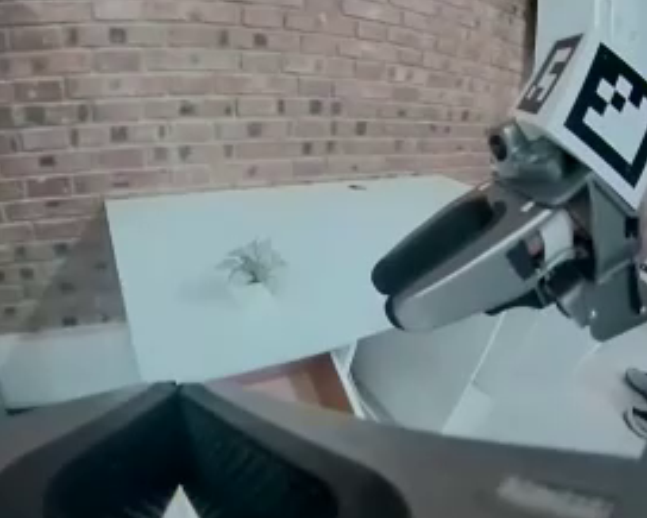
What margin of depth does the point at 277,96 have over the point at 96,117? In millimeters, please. That's about 253 millimetres.
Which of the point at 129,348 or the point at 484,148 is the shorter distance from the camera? The point at 129,348 is in front.
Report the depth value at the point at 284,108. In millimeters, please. Depth: 933 millimetres.
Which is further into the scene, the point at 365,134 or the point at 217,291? Looks like the point at 365,134.
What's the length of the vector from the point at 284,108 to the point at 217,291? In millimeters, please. About 616 millimetres.
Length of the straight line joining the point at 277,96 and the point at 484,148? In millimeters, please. My estimate is 1033 millimetres.
